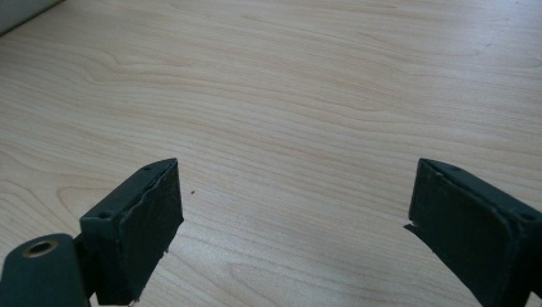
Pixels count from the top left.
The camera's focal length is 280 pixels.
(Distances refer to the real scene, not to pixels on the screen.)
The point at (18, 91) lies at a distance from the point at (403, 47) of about 0.321 m.
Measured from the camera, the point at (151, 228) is 0.075 m away.
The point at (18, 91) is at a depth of 0.227 m.
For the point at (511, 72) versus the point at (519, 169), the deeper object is the point at (511, 72).
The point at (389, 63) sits 0.221 m from the camera.
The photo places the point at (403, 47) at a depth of 0.233 m.
